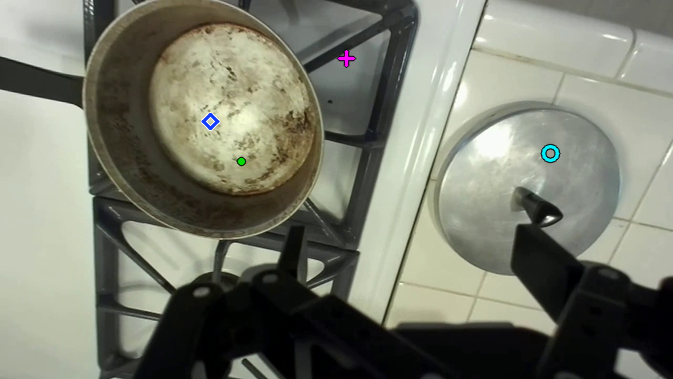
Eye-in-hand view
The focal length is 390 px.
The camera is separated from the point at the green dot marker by 32.5 centimeters.
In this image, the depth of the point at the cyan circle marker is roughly 33.6 centimeters.
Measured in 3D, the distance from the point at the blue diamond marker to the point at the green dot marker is 4.1 centimeters.
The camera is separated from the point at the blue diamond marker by 31.1 centimeters.
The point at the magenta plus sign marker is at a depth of 33.6 centimeters.
